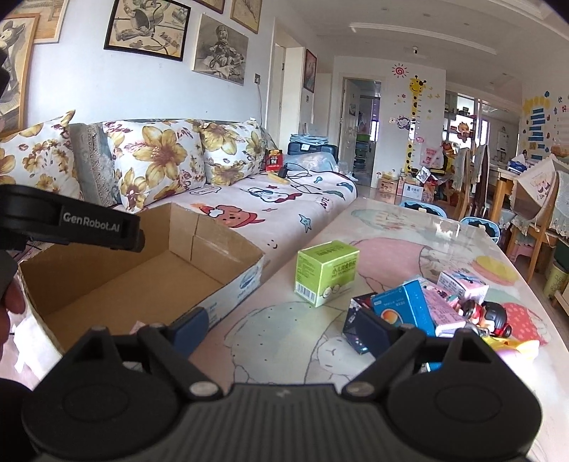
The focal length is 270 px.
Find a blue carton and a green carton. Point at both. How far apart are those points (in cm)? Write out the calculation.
Blue carton: at (402, 307), depth ≈ 21.4 cm
Green carton: at (325, 272), depth ≈ 32.9 cm
Difference across the image ≈ 5.7 cm
Depth difference = 32.9 − 21.4 = 11.5 cm
Distance = √(difference across the image² + depth difference²) = √(5.7² + 11.5²) = 12.8 cm
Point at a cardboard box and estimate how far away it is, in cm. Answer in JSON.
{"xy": [221, 249], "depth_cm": 40.4}
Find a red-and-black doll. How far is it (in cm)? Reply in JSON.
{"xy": [487, 316], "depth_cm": 26.6}
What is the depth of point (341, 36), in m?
2.559
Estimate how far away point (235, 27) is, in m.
1.337
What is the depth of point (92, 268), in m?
0.309
